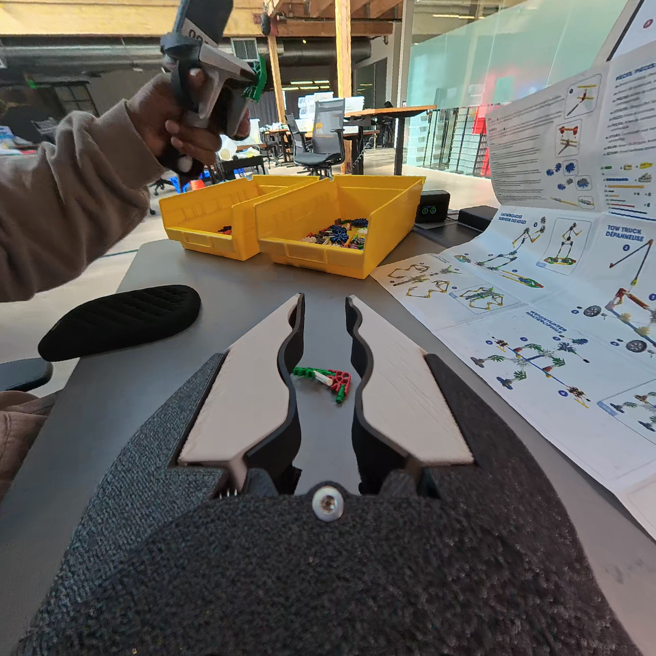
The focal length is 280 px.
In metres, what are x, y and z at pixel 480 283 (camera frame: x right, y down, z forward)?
(0.220, -0.064, 0.398)

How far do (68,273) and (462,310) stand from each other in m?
0.508

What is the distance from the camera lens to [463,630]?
0.038 metres

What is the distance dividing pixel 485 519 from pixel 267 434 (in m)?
0.049

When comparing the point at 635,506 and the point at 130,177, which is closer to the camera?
the point at 635,506

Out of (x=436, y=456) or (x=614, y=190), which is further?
(x=614, y=190)

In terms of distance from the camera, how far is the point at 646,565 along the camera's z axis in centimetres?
15.0

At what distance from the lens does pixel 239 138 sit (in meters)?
0.332

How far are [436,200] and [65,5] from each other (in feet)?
24.985

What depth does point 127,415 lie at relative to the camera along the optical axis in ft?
0.839

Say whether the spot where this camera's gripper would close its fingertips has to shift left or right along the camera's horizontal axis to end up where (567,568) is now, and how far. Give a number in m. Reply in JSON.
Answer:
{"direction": "right", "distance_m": 0.041}

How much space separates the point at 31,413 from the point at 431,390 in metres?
0.379

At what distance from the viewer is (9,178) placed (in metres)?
0.300

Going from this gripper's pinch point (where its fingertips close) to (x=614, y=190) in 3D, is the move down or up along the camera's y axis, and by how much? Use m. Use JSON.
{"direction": "up", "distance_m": 0.130}

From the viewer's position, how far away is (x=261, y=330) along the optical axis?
10.7 centimetres

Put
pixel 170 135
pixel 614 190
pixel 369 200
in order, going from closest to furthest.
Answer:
pixel 614 190 → pixel 170 135 → pixel 369 200

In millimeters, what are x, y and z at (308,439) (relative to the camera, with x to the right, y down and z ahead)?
(-16, 91, 224)

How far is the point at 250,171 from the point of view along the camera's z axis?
3.000m

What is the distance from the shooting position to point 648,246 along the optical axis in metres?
0.276

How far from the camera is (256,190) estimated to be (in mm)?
747

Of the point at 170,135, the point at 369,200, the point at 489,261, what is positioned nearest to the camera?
the point at 170,135

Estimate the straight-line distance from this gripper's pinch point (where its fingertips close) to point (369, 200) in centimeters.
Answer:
55.7

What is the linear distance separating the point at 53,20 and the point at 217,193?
286.41 inches

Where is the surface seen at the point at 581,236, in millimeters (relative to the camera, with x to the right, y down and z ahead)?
(315, -114, 343)

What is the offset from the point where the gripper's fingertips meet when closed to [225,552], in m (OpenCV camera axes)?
(-0.017, 0.052, -0.107)

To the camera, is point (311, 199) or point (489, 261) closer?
point (489, 261)

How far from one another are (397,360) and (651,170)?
348 mm
